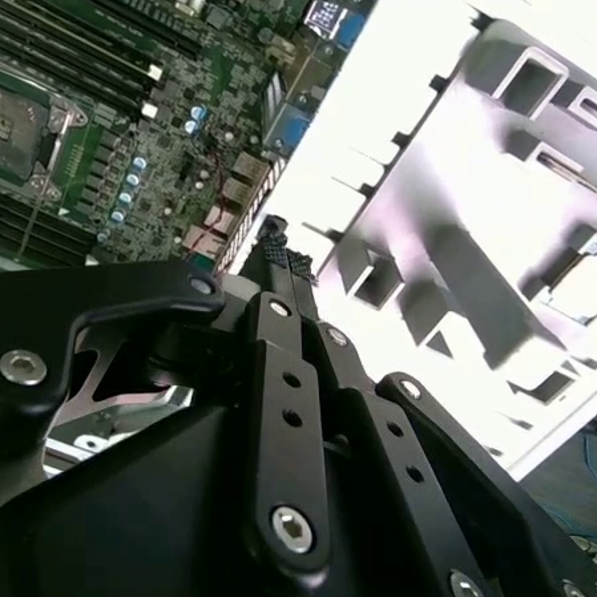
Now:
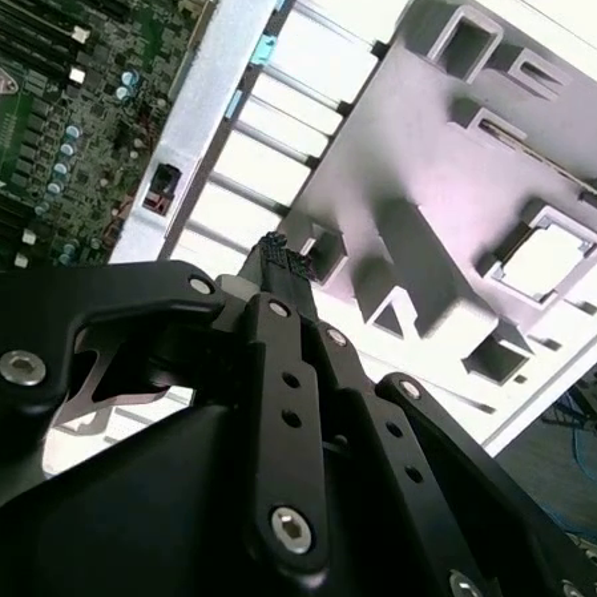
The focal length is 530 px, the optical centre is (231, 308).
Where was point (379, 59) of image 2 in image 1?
[438, 92]
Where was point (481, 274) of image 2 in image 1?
[529, 298]
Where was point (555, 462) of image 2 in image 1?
[566, 466]
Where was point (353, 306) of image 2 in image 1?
[401, 328]
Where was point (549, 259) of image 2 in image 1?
out of view
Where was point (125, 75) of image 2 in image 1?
[194, 109]
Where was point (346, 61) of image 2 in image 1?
[406, 95]
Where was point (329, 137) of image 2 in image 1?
[385, 166]
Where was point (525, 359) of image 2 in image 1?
[572, 381]
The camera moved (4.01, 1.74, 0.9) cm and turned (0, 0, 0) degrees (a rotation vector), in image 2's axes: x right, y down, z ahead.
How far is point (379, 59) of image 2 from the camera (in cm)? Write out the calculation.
Same point in image 1: (438, 92)
Lens distortion: small
Without the rotation = (438, 92) rotated by (0, 0, 0) degrees = (438, 92)
Disparity in x = 438 - 379 = 59 px
Pixels from centre = 438 - 231 = 207 px
Depth = (focal length × move right - pixels from centre × move ahead) / disparity = (530 × 4.01 - 207 × 0.9) / 59 = (2125.3 - 186.3) / 59 = 1939 / 59 = 32.9 cm
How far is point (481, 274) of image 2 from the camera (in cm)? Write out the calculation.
Same point in image 1: (529, 298)
Lens distortion: small
Without the rotation = (529, 298) rotated by (0, 0, 0) degrees = (529, 298)
Disparity in x = 529 - 481 = 48 px
Pixels from centre = 529 - 231 = 298 px
Depth = (focal length × move right - pixels from centre × move ahead) / disparity = (530 × 4.01 - 298 × 0.9) / 48 = (2125.3 - 268.2) / 48 = 1857.1 / 48 = 38.7 cm
